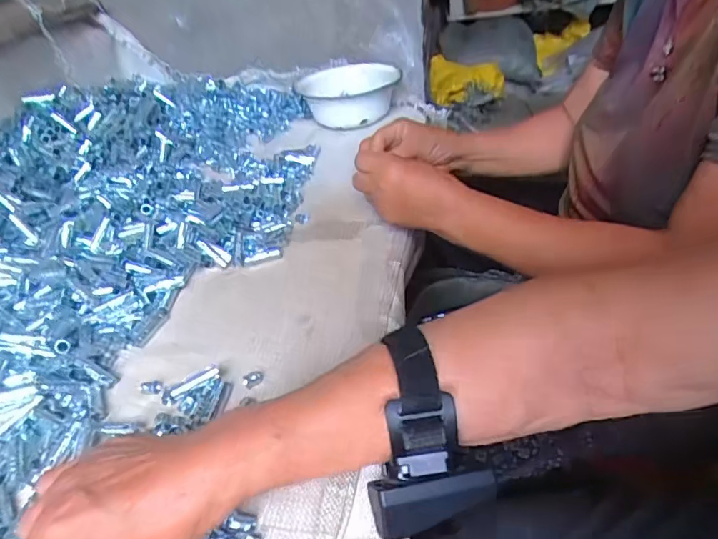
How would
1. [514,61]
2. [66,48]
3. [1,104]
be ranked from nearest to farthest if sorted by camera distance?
[1,104], [66,48], [514,61]

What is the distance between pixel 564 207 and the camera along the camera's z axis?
0.685m

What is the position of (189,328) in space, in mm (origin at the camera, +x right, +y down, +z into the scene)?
(-161, 56, 481)

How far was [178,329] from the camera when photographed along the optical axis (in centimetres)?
48.1

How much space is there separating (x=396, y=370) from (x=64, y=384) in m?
0.317

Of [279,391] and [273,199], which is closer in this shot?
[279,391]

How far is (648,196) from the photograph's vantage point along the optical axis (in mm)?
498

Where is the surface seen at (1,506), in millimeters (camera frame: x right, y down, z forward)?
(-248, 164, 350)

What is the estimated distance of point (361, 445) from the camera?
0.863 ft

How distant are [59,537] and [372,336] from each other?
0.827 feet

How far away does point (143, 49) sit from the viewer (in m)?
0.890

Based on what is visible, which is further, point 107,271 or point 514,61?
point 514,61

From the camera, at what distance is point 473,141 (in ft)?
2.088

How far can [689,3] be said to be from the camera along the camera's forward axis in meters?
0.469

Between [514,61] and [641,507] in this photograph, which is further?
[514,61]

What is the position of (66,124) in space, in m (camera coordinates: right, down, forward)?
(-0.415, -0.206, 0.714)

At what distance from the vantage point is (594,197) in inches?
22.21

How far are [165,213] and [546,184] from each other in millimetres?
513

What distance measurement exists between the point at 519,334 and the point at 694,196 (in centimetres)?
24.4

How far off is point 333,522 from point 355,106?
2.023 feet

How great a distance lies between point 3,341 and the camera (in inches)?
17.48

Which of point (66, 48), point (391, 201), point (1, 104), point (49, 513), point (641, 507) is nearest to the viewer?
point (49, 513)

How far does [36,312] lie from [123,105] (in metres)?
0.428
